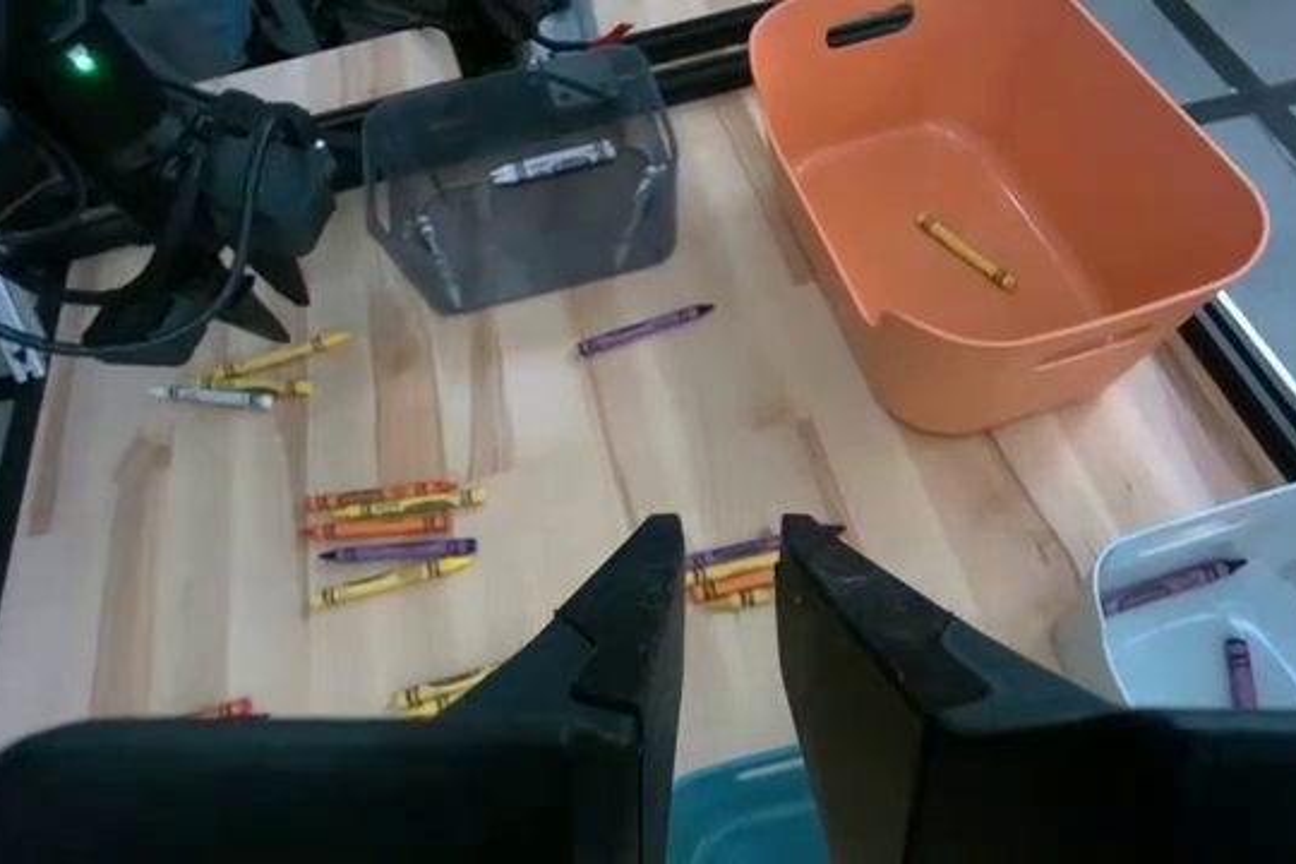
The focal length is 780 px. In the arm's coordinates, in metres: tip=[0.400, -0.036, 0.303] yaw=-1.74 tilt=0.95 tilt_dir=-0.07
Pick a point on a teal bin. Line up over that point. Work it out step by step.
Teal bin: at (740, 812)
Going straight down, the gripper lands at: (783, 823)
Error right in the picture ≈ -0.020 m
Error up in the picture ≈ 0.004 m
Picture right, in the arm's axes = (cos(yaw), sin(yaw)) = (cos(-1.74), sin(-1.74)) = (-0.168, -0.986)
Picture up, in the arm's axes = (-sin(yaw), cos(yaw)) = (0.986, -0.168)
Move = error right · picture right + error up · picture up = -0.020 · (-0.168, -0.986) + 0.004 · (0.986, -0.168) = (0.007, 0.019) m
New position = tip + move = (0.400, -0.036) + (0.007, 0.019) = (0.407, -0.017) m
Length of the move = √(0.007² + 0.019²) = 0.02025 m
Lined up already (within 0.02 m)? 0.02025 ≥ 0.02, so no
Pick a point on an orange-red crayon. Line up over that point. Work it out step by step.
Orange-red crayon: at (747, 579)
Going straight down, the gripper lands at: (783, 823)
Error right in the picture ≈ -0.011 m
Error up in the picture ≈ 0.116 m
Picture right, in the arm's axes = (cos(yaw), sin(yaw)) = (cos(-1.74), sin(-1.74)) = (-0.168, -0.986)
Picture up, in the arm's axes = (-sin(yaw), cos(yaw)) = (0.986, -0.168)
Move = error right · picture right + error up · picture up = -0.011 · (-0.168, -0.986) + 0.116 · (0.986, -0.168) = (0.116, -0.009) m
New position = tip + move = (0.400, -0.036) + (0.116, -0.009) = (0.516, -0.045) m
Length of the move = √(0.116² + (-0.009)²) = 0.116 m
Lined up already (within 0.02 m)? 0.116 ≥ 0.02, so no
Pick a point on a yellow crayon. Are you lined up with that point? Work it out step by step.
Yellow crayon: at (382, 584)
Going straight down, the gripper lands at: (783, 823)
Error right in the picture ≈ -0.214 m
Error up in the picture ≈ 0.122 m
Picture right, in the arm's axes = (cos(yaw), sin(yaw)) = (cos(-1.74), sin(-1.74)) = (-0.168, -0.986)
Picture up, in the arm's axes = (-sin(yaw), cos(yaw)) = (0.986, -0.168)
Move = error right · picture right + error up · picture up = -0.214 · (-0.168, -0.986) + 0.122 · (0.986, -0.168) = (0.156, 0.191) m
New position = tip + move = (0.400, -0.036) + (0.156, 0.191) = (0.556, 0.155) m
Length of the move = √(0.156² + 0.191²) = 0.247 m
Lined up (within 0.02 m)? 0.247 ≥ 0.02, so no
